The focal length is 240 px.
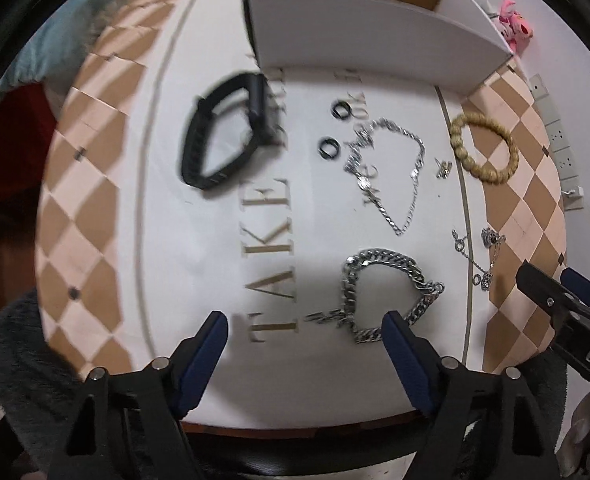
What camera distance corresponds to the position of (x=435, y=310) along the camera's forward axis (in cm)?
13.6

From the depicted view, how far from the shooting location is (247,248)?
137 millimetres

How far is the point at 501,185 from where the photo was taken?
14.2 cm

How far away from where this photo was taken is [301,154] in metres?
0.141

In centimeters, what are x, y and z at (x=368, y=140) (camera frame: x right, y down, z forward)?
(4.7, -6.5, 14.2)

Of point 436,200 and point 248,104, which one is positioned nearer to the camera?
point 248,104

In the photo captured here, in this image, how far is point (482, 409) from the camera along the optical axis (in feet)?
0.157

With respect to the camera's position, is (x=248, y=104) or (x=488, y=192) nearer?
(x=248, y=104)

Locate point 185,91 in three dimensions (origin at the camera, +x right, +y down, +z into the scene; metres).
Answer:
(-0.082, -0.111, 0.143)

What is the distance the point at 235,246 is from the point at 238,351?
64 mm

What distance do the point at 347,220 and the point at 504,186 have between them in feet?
0.482

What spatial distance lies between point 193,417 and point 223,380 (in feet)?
0.157

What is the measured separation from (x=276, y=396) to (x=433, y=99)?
245mm

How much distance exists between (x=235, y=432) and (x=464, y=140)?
0.281 meters

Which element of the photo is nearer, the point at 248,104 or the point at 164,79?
the point at 248,104

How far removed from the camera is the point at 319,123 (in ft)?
0.466

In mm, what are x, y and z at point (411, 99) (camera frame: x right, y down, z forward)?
(86, -106, 145)

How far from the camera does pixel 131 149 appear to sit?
14.0 centimetres

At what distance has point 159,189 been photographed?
0.455ft

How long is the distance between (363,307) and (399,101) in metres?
0.146

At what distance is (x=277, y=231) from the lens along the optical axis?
0.138m
